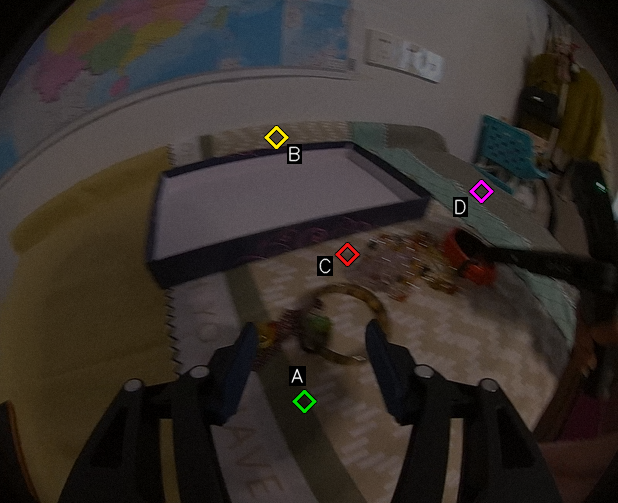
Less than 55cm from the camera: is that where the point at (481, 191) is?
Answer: yes
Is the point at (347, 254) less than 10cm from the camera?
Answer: no
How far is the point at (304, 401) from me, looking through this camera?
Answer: around 12.2cm
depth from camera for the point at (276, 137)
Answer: around 37.1cm
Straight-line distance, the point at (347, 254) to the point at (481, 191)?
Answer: around 34.5cm
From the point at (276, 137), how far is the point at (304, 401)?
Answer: around 39.9cm
